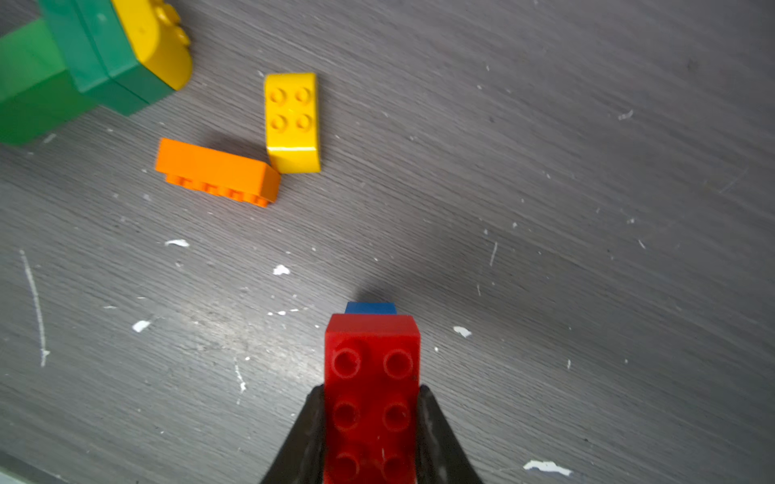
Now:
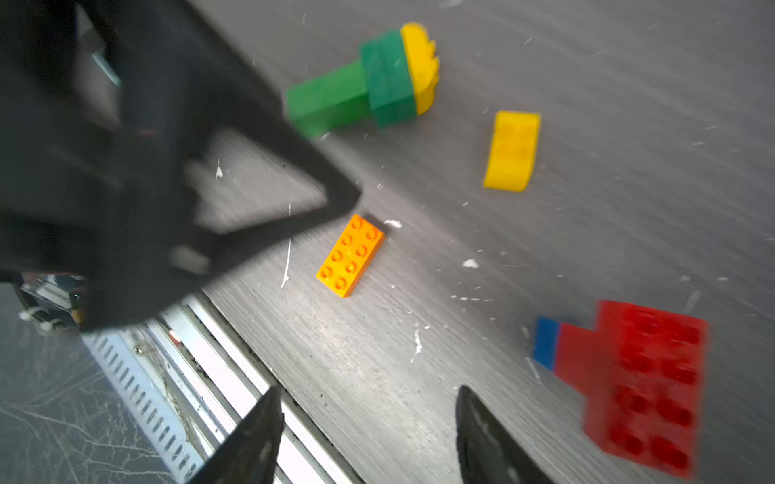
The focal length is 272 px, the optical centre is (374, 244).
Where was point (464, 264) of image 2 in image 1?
[274, 272]
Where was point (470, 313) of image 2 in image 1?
[292, 326]
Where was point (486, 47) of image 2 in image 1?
out of view
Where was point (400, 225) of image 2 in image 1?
[187, 244]
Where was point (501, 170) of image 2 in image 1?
[284, 148]
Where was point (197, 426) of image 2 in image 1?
out of view
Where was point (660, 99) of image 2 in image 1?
[440, 42]
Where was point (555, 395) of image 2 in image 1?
hidden
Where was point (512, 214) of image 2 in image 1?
[315, 200]
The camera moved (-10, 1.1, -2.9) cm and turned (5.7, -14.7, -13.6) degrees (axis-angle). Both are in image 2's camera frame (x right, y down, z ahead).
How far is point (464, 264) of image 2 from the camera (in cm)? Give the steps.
Same point in image 1: (274, 272)
Lens distortion: small
Corrected for the turn = (274, 272) rotated by (-5.7, 14.7, 13.6) degrees = (340, 282)
Disparity in x = 340 − 464 = -124 px
Pixels from centre = 340 − 374 = -34 px
Depth = (focal length × move right − pixels from centre × move ahead) / disparity = (272 × (-10) − (-34) × (-2.9)) / (-124) = (-2720 − 98.6) / (-124) = -2818.6 / (-124) = 22.7 cm
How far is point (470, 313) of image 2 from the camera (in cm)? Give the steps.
Same point in image 1: (292, 326)
Lens distortion: small
Corrected for the turn = (292, 326) rotated by (-5.7, 14.7, 13.6) degrees = (343, 338)
Disparity in x = 343 − 470 = -127 px
Pixels from centre = 343 − 374 = -31 px
Depth = (focal length × move right − pixels from centre × move ahead) / disparity = (272 × (-10) − (-31) × (-2.9)) / (-127) = (-2720 − 89.9) / (-127) = -2809.9 / (-127) = 22.1 cm
